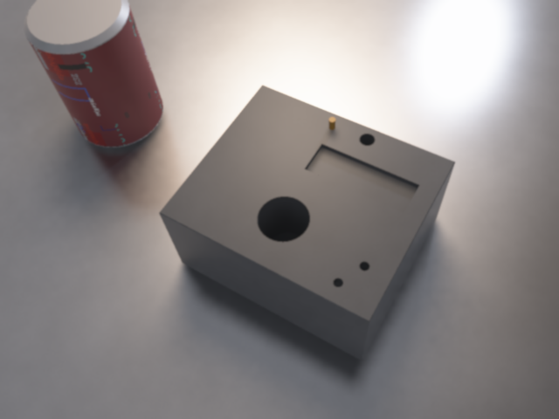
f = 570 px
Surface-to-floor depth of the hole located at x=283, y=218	1.8 inches
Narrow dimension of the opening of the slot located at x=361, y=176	0.9 inches
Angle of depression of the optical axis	58°
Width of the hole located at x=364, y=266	0.2 inches
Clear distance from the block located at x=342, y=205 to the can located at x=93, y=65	3.6 inches
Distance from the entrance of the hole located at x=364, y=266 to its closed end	0.4 inches
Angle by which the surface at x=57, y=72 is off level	90°
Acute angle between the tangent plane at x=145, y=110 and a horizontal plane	90°
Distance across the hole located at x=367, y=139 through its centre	0.4 inches
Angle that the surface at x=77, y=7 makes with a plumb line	90°
